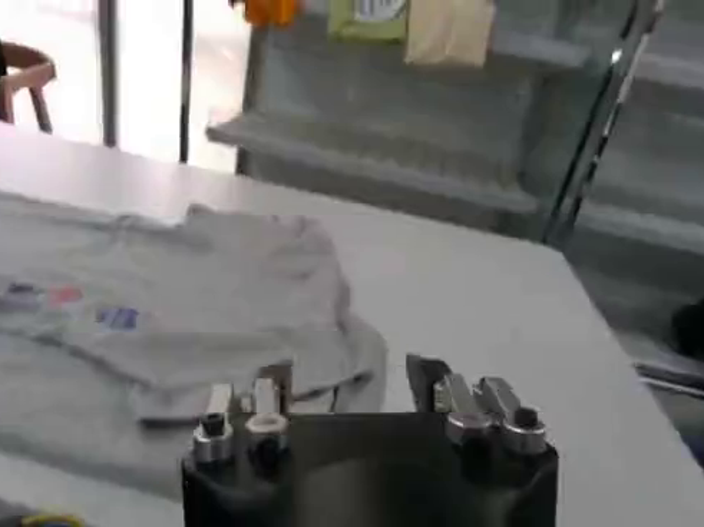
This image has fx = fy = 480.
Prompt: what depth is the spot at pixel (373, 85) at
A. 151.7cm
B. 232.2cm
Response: A

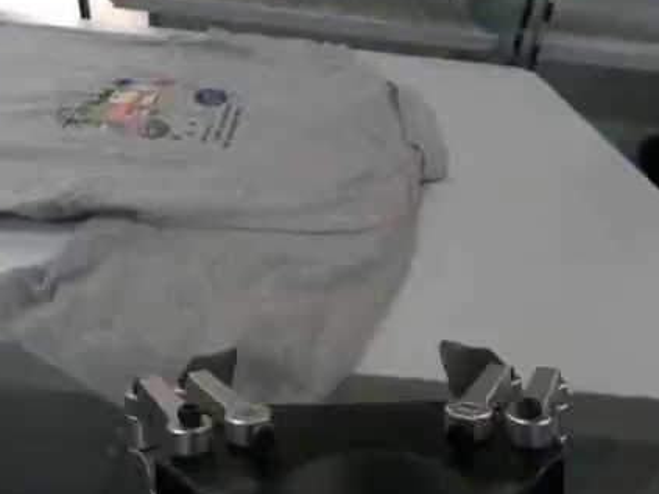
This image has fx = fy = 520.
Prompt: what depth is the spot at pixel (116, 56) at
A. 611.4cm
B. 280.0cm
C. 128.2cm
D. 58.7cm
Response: D

